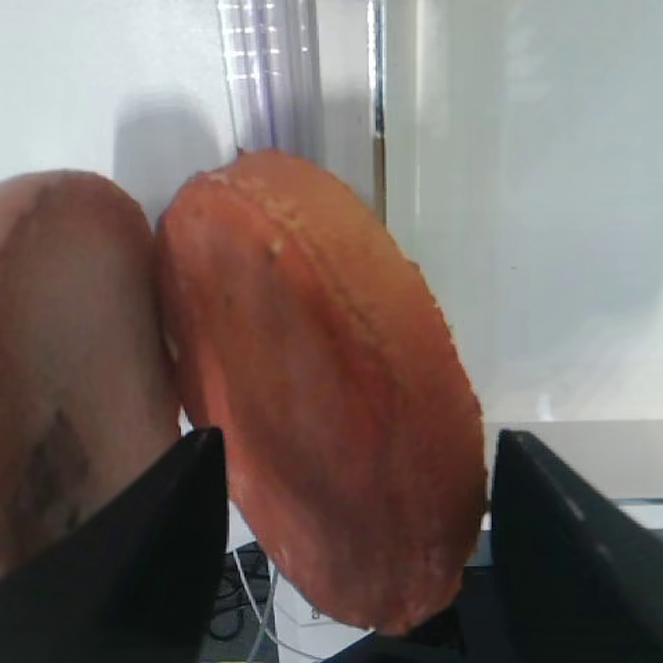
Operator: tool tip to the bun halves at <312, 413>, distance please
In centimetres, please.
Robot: About 1.3 centimetres straight-line.
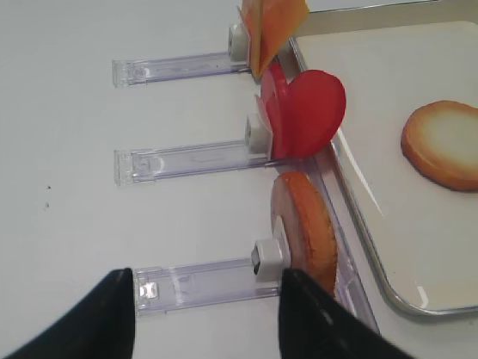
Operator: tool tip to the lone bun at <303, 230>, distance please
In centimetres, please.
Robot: About 14.3 centimetres straight-line.
